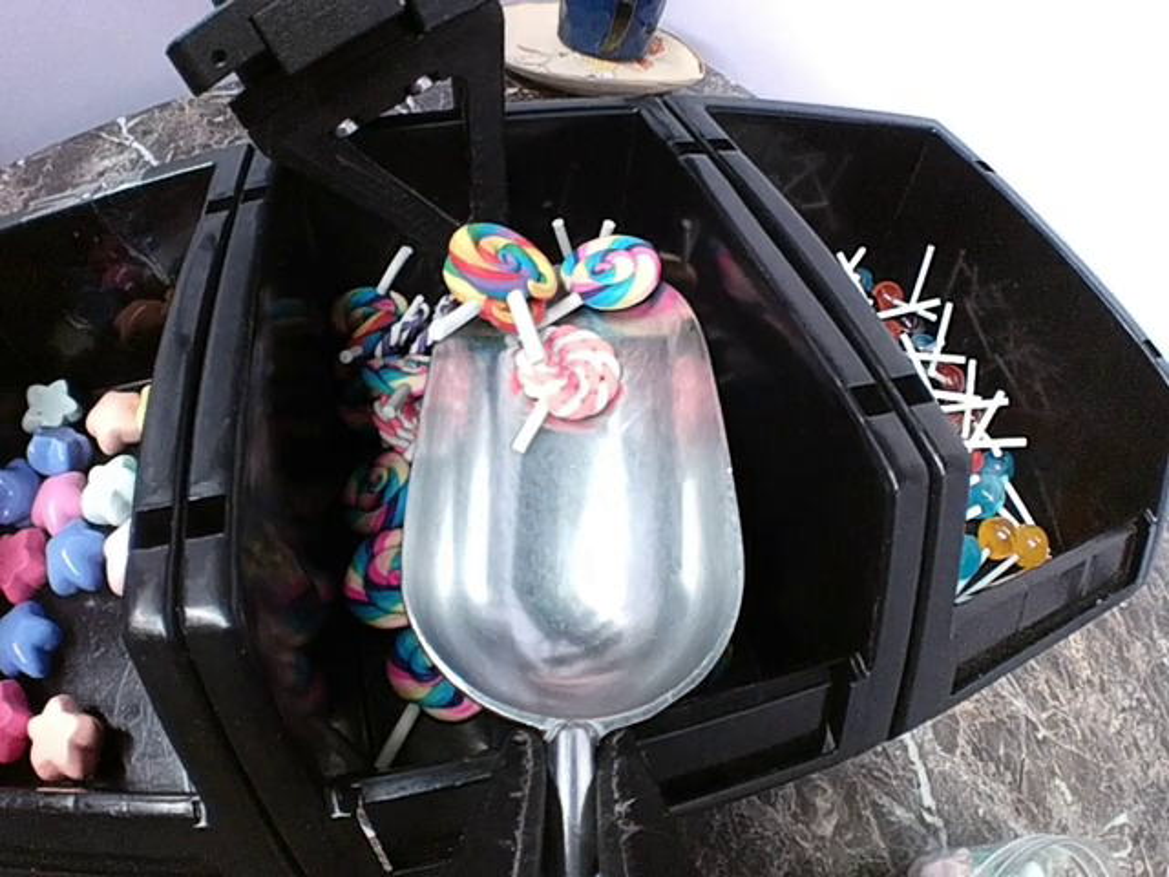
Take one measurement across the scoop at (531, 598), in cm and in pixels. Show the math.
True size ~ 5.5 cm
Endpoints: (414, 621), (742, 558)
Size in the image = sqrt((742 - 414)**2 + (621 - 558)**2) = 334 px
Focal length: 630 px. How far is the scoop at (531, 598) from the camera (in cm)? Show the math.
Distance from the camera = focal length * true size / size in the image = 630 * 5.5 / 334 = 10.4 cm
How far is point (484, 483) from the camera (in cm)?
11.3
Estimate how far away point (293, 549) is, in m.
0.108
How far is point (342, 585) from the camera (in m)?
0.140
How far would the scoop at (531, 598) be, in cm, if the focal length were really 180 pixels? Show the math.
Distance from the camera = focal length * true size / size in the image = 180 * 5.5 / 334 = 3.0 cm
